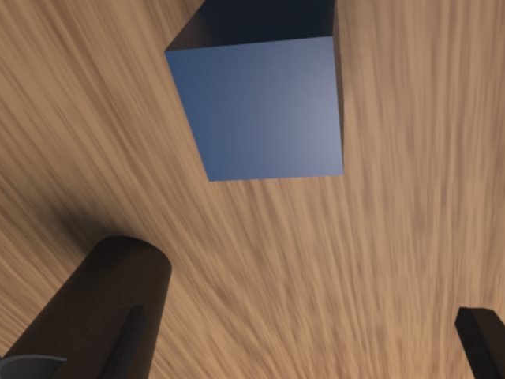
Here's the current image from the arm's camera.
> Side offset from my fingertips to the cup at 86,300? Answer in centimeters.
From here, 12.7 centimeters left.
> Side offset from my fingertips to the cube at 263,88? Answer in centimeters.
From here, 1.4 centimeters left.
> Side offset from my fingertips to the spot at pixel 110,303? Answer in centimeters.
From here, 11.5 centimeters left.
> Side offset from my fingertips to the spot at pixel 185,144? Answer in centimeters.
From here, 6.7 centimeters left.
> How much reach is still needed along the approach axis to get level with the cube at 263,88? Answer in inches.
Approximately 2.7 inches.
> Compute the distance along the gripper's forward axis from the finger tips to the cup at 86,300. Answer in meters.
Still 0.097 meters.
